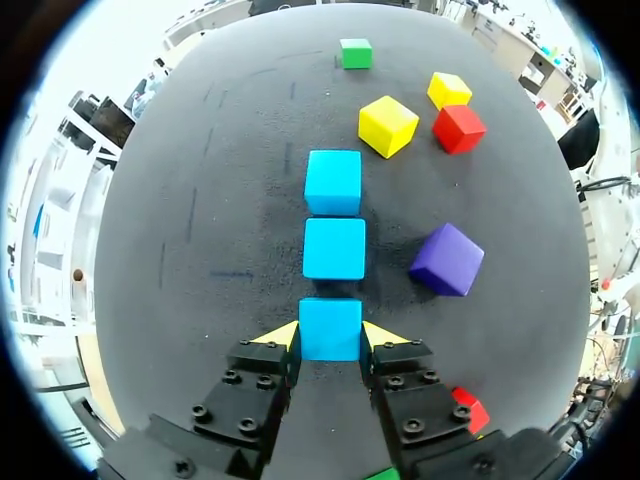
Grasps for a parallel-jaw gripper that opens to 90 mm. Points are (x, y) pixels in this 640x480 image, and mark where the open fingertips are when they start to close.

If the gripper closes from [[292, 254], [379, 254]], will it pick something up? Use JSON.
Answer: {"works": true}

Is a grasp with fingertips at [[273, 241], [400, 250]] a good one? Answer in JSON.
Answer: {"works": true}

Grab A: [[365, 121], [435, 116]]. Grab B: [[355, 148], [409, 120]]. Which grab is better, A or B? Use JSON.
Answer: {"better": "B", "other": "finger_hits_object"}

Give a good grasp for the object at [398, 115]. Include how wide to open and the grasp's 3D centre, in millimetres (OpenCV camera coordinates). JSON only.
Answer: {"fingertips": [[342, 139], [423, 132]], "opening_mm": 67, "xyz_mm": [43, -84, 141]}

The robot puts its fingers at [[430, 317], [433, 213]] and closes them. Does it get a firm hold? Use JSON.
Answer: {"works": true}

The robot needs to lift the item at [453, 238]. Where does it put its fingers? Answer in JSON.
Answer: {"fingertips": [[408, 312], [458, 218]]}

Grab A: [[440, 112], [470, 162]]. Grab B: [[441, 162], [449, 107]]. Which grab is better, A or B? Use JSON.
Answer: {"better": "A", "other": "blocked"}

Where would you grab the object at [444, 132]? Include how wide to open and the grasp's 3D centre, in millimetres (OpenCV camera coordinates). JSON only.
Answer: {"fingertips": [[430, 117], [458, 159]], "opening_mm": 46, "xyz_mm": [94, -89, 138]}

